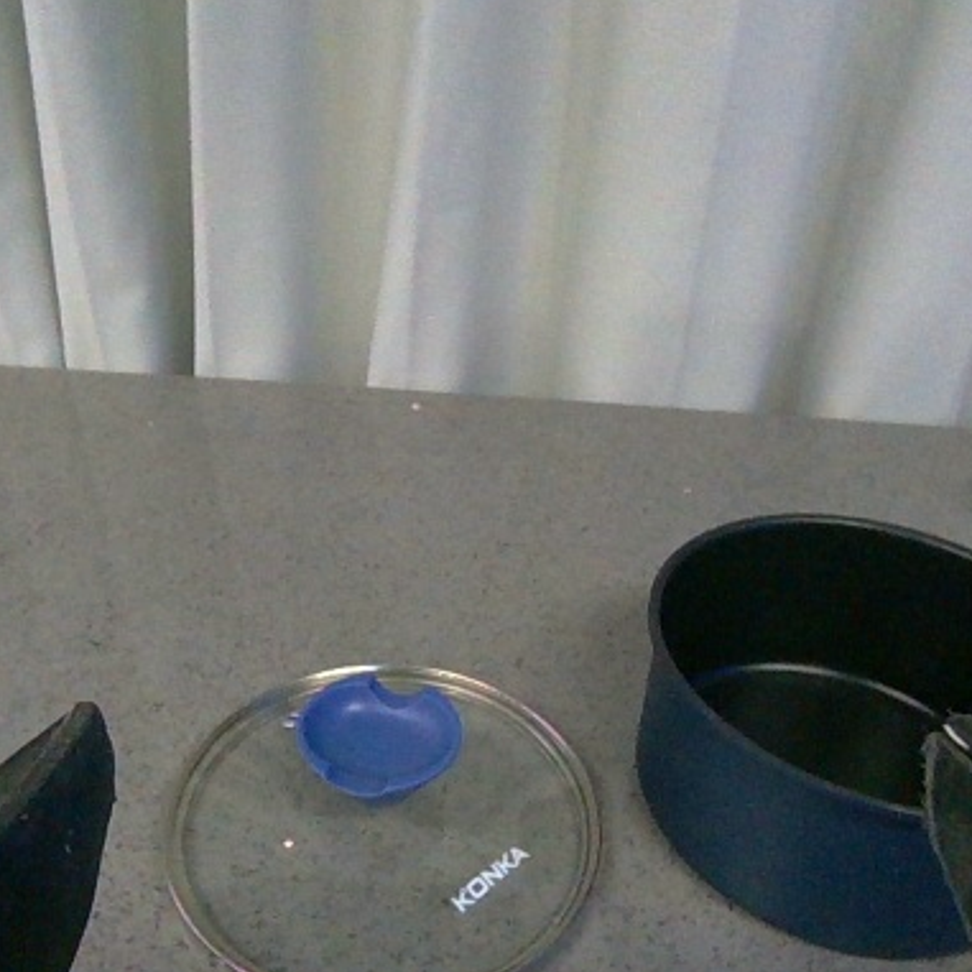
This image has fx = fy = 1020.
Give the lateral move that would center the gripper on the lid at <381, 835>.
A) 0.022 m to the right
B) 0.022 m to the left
B
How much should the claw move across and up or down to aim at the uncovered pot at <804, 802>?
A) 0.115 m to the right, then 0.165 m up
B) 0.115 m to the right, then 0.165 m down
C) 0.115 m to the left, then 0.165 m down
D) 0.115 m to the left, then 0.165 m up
B
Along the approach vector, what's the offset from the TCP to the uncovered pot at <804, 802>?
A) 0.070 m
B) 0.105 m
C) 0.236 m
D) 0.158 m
D
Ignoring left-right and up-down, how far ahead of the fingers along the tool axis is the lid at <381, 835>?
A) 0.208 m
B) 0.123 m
A
